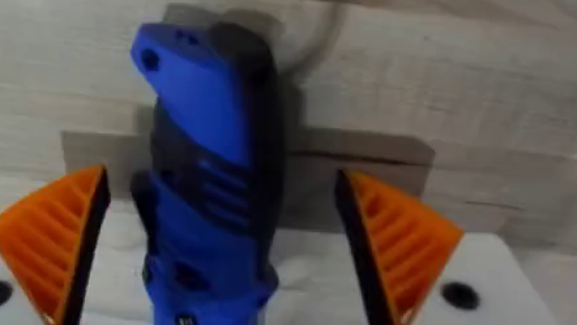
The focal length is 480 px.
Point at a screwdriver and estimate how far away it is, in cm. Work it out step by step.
Position in the image: (205, 179)
Opposite edges: (141, 215), (278, 214)
Apparent size = sqrt((278 - 141)^2 + (215 - 214)^2) = 137 px
Real size ≈ 5.5 cm
Depth = focal length * real size / apparent size = 480 * 5.5 / 137 = 19.3 cm
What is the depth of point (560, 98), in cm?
17.7
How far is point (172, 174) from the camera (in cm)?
18.7
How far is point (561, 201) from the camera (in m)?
0.199
